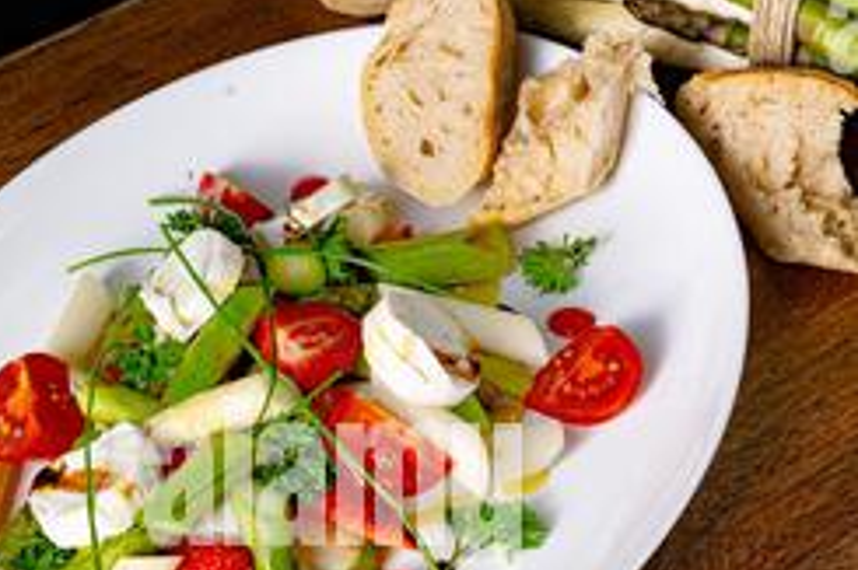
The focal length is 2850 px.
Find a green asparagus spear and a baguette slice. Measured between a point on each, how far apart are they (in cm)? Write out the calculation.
Green asparagus spear: pixel (400, 260), depth ~ 92.4 cm
Baguette slice: pixel (439, 82), depth ~ 97.2 cm
Gap in the image plane ~ 6.7 cm
Depth gap = 97.2 - 92.4 = 4.8 cm
Distance = sqrt(gap in the image plane**2 + depth gap**2) = sqrt(6.7**2 + 4.8**2) = 8.2 cm
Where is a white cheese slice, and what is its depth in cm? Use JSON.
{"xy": [110, 487], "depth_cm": 85.8}
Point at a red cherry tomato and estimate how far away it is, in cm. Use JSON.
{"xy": [383, 442], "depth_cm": 86.9}
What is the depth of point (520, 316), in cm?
91.0
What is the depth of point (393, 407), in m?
0.878
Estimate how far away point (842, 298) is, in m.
0.945
